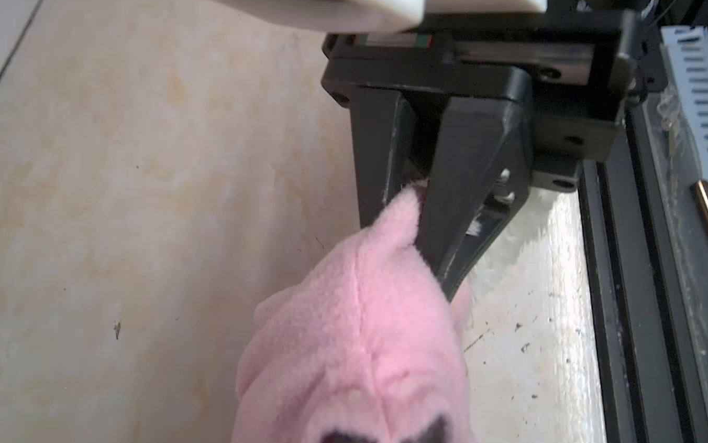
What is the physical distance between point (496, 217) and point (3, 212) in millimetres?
530

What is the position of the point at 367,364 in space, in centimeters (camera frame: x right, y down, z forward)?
(0.3, 2.6, 7.4)

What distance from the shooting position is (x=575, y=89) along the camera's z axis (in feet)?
0.316

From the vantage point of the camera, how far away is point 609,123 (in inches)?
3.69

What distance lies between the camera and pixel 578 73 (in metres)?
0.090

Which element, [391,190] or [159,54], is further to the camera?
[159,54]

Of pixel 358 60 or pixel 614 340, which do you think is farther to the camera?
pixel 614 340

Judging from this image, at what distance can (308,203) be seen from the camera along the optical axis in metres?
0.344

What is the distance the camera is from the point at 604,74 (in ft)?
0.293

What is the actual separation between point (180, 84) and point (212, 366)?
298mm

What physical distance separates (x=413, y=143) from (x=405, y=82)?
0.021m

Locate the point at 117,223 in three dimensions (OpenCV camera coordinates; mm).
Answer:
(-242, -1, 387)

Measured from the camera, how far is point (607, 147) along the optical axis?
10.4 centimetres

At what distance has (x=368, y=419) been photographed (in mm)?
68

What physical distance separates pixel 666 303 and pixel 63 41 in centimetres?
73.3

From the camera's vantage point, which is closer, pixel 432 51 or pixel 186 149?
pixel 432 51

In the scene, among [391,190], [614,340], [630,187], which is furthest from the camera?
[630,187]

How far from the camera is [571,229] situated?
28.3cm

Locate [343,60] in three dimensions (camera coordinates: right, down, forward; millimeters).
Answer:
(-3, -53, 119)

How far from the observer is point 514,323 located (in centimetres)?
27.7

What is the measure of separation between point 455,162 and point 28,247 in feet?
1.578

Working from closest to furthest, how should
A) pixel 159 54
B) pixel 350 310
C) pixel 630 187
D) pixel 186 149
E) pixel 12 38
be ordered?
pixel 350 310 < pixel 630 187 < pixel 186 149 < pixel 159 54 < pixel 12 38

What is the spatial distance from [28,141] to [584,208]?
61.5cm
